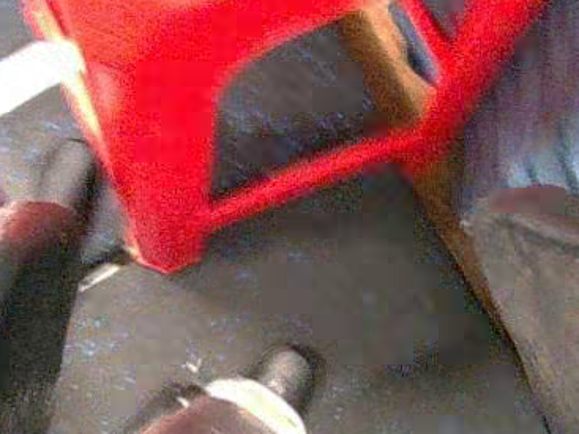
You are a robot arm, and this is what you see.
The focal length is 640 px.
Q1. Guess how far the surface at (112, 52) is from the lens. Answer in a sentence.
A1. The surface at (112, 52) sits 27.4 centimetres from the camera.

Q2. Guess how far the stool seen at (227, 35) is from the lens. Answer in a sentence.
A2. The stool seen at (227, 35) sits 29.0 centimetres from the camera.

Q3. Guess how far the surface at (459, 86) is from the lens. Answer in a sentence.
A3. The surface at (459, 86) sits 50.2 centimetres from the camera.

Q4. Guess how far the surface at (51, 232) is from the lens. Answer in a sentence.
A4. The surface at (51, 232) sits 8.1 centimetres from the camera.

